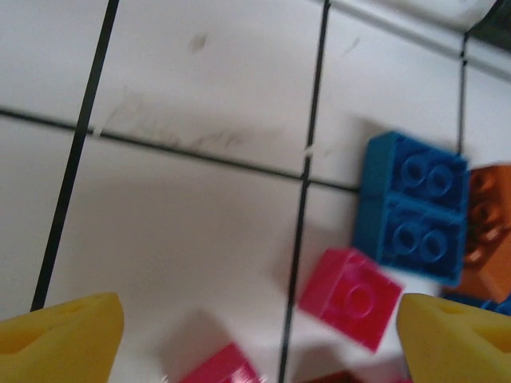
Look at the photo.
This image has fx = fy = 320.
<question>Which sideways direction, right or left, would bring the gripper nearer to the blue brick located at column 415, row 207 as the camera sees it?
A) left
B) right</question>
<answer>B</answer>
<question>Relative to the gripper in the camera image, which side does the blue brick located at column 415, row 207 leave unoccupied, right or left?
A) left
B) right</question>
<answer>A</answer>
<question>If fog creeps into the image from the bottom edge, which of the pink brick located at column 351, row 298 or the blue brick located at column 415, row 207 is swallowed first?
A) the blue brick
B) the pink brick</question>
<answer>B</answer>
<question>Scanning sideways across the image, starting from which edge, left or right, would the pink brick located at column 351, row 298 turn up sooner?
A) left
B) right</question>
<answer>B</answer>
